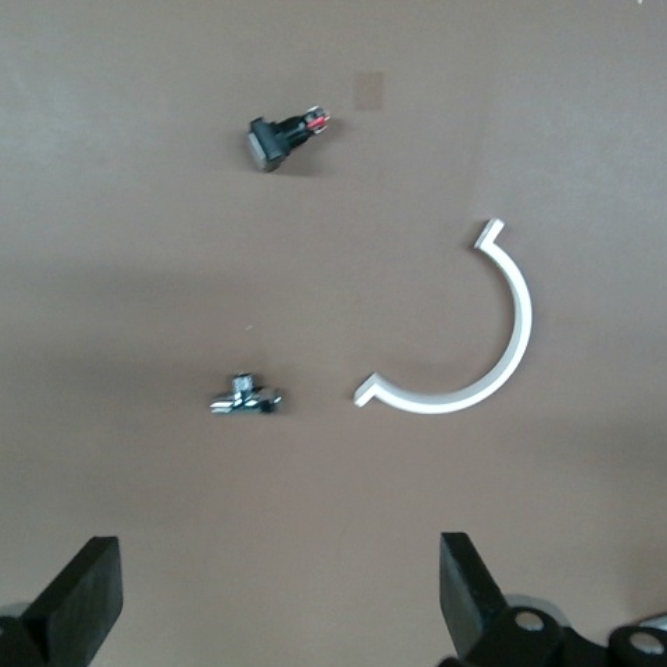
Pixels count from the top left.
The white curved strip at 376,388 appears at a camera distance of 48.4 cm.
The approach-axis offset between the TCP and the small metal fitting at 246,397 is 33.0 cm.
